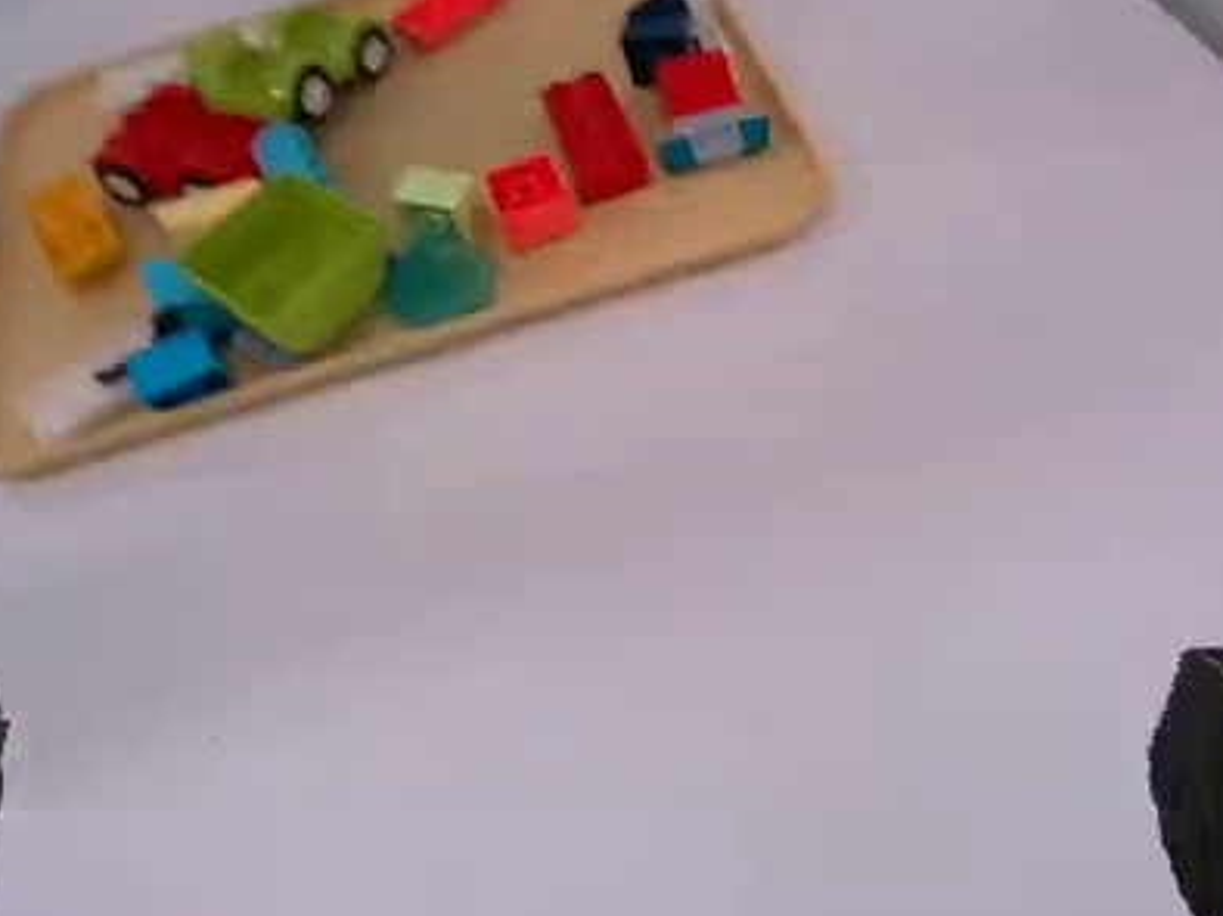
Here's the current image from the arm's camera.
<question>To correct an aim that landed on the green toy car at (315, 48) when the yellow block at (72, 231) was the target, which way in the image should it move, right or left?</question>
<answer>left</answer>
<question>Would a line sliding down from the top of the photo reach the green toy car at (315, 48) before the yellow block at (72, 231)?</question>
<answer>yes</answer>
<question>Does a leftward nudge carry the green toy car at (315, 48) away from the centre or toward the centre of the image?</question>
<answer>away from the centre</answer>
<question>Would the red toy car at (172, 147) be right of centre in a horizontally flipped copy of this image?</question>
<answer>yes</answer>
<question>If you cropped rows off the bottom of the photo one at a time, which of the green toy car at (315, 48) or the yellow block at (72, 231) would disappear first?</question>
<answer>the yellow block</answer>
